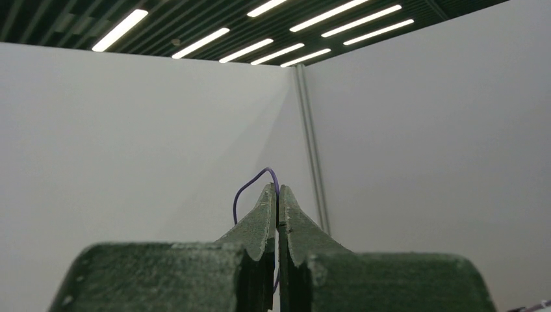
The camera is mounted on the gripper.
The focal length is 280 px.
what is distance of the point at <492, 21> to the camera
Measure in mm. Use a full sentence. From where the picture was taken, the point at <492, 21> is about 635 mm away.
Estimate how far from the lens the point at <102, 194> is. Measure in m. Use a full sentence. The point at <102, 194> sits 0.52 m from the camera.
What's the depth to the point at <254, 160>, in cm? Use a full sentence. In camera coordinates, the point at <254, 160> has a depth of 79 cm.
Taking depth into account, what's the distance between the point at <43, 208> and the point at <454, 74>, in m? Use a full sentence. The direct distance between the point at <43, 208> and the point at <454, 74> works out to 0.91 m.
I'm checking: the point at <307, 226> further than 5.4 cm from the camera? Yes
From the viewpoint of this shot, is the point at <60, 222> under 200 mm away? No
